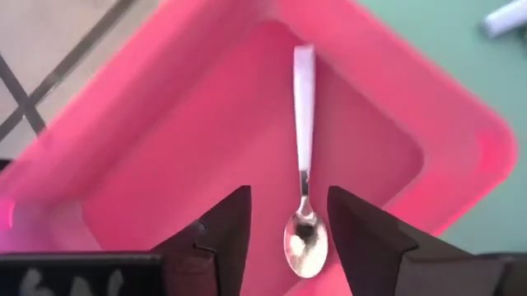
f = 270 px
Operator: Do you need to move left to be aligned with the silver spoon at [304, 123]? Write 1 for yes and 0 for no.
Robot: 0
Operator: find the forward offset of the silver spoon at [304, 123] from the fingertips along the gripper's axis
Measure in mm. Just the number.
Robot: 85
